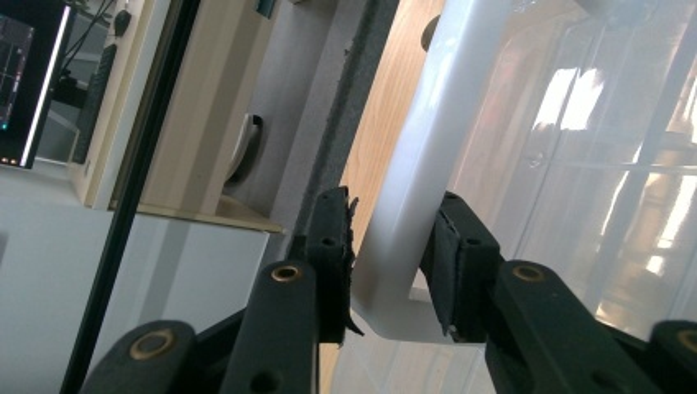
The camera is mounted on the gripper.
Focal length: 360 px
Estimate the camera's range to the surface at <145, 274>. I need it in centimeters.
Approximately 125.0 cm.
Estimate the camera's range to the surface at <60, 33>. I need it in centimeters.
Approximately 125.4 cm.
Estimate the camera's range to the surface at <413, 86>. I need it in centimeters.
Approximately 43.5 cm.
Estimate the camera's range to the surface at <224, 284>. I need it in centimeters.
Approximately 145.5 cm.
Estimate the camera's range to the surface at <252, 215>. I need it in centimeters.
Approximately 163.6 cm.
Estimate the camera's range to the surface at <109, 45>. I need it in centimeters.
Approximately 136.4 cm.
